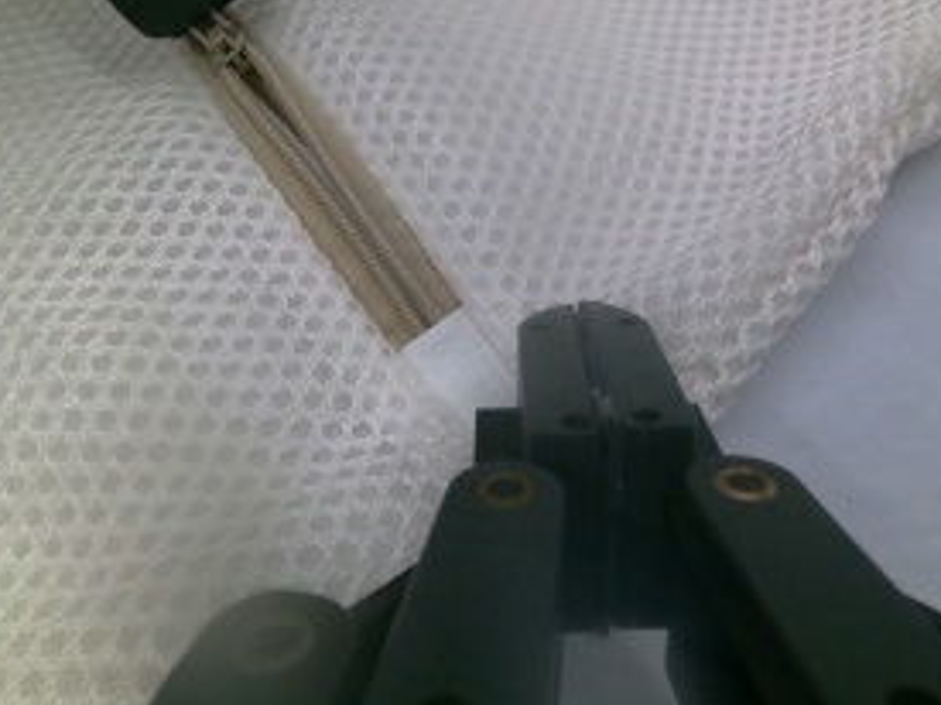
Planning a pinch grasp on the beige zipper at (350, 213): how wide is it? Around 12 millimetres, I'd say.
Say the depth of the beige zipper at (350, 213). Maybe 109 millimetres.
